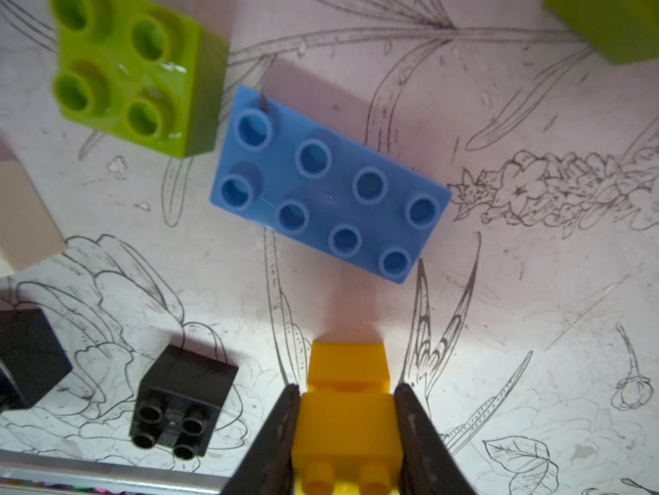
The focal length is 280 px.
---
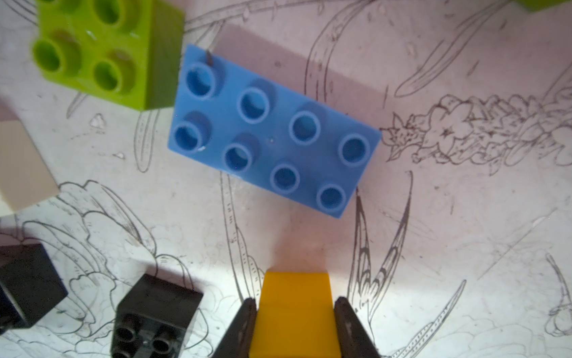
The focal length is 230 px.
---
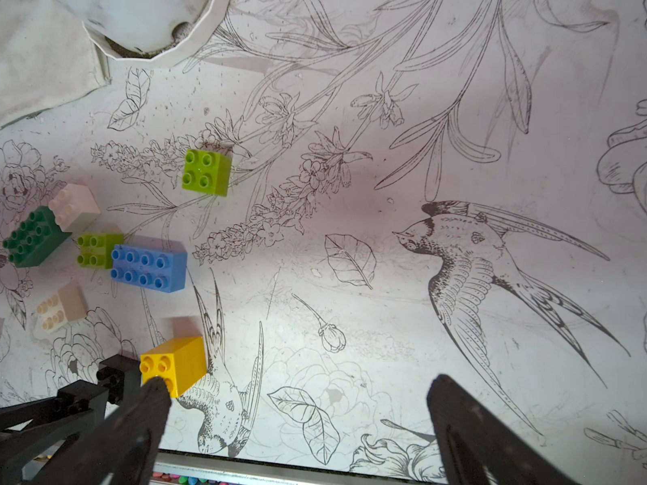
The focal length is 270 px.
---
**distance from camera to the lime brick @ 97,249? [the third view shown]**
234 mm.

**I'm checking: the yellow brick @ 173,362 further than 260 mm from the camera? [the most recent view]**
No.

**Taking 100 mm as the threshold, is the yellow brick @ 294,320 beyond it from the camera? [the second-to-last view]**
No.

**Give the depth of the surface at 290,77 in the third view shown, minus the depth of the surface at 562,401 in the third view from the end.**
86 mm.

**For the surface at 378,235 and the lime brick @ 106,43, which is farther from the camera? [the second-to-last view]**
The surface at 378,235.

